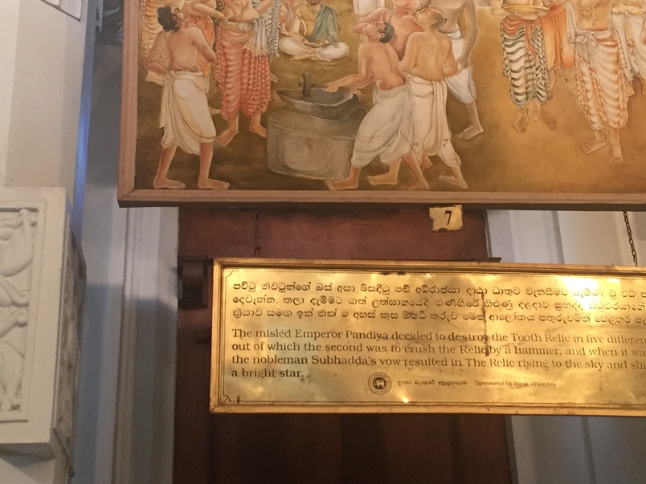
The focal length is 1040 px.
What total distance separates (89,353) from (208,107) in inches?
76.8

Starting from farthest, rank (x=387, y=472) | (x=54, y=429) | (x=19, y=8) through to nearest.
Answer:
1. (x=387, y=472)
2. (x=19, y=8)
3. (x=54, y=429)

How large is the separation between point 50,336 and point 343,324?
111 centimetres

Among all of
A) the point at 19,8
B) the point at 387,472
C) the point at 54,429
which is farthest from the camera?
the point at 387,472

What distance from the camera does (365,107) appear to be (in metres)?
4.25

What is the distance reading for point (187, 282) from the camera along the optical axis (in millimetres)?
5857

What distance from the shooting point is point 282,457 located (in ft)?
18.4

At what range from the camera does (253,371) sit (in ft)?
13.0

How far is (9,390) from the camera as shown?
359 centimetres

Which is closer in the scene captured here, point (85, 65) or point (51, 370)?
point (51, 370)

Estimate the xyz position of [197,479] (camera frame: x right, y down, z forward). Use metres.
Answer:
(-0.65, 1.23, 5.50)

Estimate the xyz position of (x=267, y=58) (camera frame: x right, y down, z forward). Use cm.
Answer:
(-23, -77, 431)

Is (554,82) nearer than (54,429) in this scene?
No

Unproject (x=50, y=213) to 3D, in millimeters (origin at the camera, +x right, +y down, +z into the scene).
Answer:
(-1019, -110, 3880)

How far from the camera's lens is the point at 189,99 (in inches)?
164

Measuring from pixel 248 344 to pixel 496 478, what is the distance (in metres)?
2.28

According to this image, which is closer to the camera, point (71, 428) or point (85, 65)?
point (71, 428)

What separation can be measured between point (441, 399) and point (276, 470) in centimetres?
186

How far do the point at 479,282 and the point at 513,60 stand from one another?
995 millimetres

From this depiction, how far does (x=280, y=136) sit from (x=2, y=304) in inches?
48.6

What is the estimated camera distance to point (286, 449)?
18.5 feet

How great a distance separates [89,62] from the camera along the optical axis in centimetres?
533

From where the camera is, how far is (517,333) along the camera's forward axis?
13.6 feet
